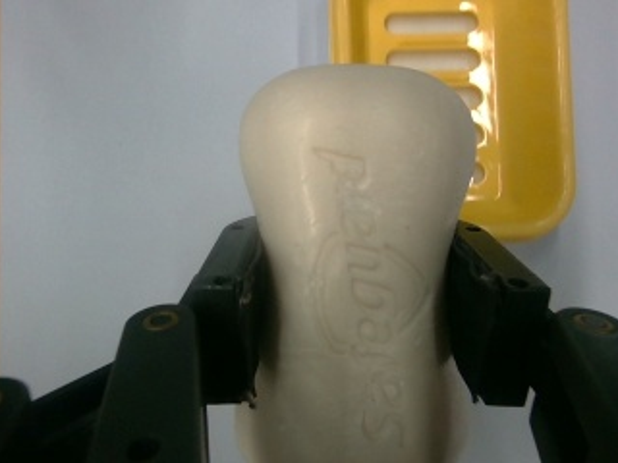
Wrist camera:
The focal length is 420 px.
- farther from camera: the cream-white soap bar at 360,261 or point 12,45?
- point 12,45
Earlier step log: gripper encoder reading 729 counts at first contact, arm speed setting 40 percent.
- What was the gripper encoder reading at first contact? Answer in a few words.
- 729 counts
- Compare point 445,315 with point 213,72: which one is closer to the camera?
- point 445,315
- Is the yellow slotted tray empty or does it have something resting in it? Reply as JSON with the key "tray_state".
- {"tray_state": "empty"}
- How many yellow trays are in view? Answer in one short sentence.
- There is one yellow tray in view.
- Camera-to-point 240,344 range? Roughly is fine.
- 0.07 m
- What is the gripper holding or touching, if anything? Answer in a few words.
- A cream-white bar of soap.
